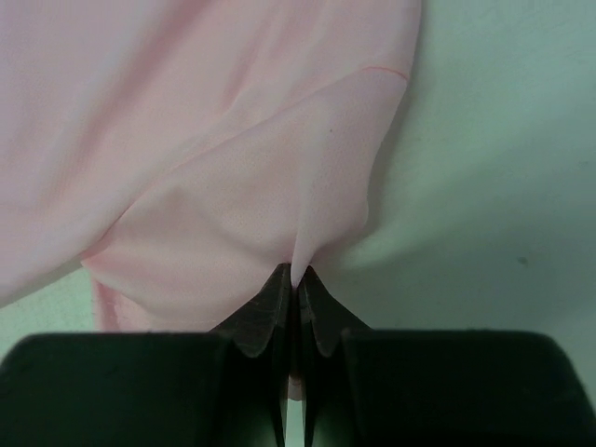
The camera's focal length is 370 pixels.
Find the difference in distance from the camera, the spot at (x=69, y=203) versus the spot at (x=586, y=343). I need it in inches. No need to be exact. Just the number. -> 2
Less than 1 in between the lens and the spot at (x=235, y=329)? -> no
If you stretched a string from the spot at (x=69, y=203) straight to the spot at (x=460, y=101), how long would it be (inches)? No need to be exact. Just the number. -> 8
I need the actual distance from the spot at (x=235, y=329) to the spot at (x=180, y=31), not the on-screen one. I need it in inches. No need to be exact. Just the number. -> 6
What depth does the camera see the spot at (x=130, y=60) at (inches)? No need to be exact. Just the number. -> 7
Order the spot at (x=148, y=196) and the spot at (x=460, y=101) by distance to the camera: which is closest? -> spot at (x=460, y=101)
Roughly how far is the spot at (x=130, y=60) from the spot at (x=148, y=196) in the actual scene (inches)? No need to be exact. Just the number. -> 3
